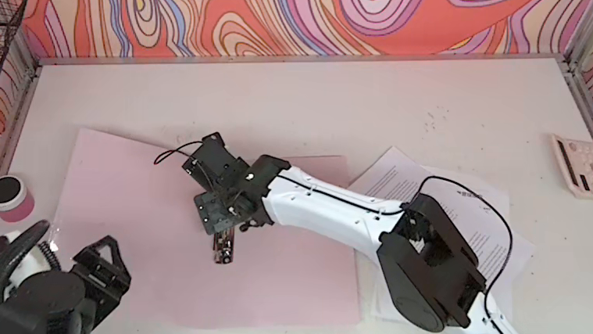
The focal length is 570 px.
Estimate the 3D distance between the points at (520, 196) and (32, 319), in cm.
83.6
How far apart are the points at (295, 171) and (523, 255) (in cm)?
46.8
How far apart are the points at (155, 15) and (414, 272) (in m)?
0.814
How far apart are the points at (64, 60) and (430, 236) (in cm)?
93.0
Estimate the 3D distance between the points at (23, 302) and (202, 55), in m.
0.832
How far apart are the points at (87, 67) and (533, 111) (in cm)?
94.5
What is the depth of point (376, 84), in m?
1.254
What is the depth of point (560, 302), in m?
0.895
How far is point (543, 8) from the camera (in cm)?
119.8
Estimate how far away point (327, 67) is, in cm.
126.3
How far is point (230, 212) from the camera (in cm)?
74.1
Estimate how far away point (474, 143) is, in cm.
109.2
